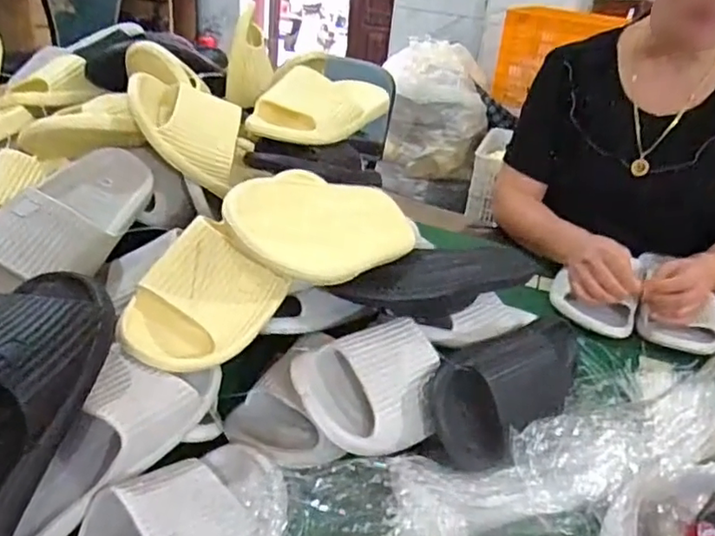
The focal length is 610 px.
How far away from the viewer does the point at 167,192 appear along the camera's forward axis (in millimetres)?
766

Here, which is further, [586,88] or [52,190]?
[586,88]

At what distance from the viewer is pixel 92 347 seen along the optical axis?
1.501 ft

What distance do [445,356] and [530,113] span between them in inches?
27.80

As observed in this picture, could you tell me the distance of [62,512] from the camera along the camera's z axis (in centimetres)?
44.6

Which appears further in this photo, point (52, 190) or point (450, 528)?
point (52, 190)

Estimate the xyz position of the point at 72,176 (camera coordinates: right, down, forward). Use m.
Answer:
(-0.309, -0.099, 0.659)

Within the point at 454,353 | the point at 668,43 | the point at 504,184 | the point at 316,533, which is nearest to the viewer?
the point at 316,533

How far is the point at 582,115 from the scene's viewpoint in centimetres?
106.7

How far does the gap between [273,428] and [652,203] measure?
765 millimetres

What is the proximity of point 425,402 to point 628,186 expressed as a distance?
2.212 ft

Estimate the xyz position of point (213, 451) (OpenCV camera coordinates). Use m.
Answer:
(-0.128, 0.164, 0.545)

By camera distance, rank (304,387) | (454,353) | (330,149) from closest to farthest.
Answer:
(304,387), (454,353), (330,149)

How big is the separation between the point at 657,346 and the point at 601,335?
7.6cm

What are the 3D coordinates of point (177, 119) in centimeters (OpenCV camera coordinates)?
(-20.7, -17.1, 69.9)

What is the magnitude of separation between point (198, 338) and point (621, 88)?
0.831 m

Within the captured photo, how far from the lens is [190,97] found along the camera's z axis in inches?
28.10

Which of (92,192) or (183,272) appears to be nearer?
(183,272)

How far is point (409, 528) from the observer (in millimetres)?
474

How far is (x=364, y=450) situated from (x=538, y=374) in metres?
0.186

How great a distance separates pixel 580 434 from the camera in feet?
1.833

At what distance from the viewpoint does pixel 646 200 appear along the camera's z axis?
102.4 cm

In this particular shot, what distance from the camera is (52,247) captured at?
565 mm
